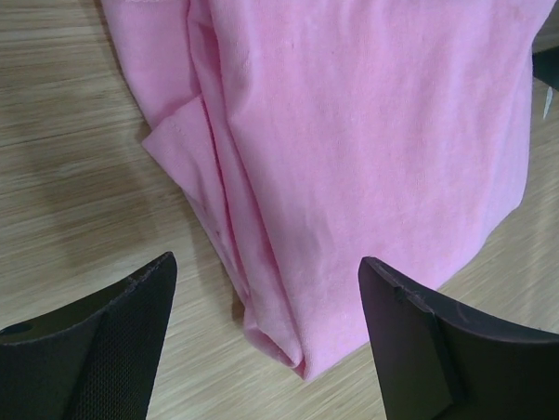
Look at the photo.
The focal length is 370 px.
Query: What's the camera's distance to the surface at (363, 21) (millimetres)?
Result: 155
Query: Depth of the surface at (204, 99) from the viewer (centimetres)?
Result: 15.0
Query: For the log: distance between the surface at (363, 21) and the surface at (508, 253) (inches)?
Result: 12.3
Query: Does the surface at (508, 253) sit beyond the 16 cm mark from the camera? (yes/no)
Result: Yes
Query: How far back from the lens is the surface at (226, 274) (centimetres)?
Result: 18.7
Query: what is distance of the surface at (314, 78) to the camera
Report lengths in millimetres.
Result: 154
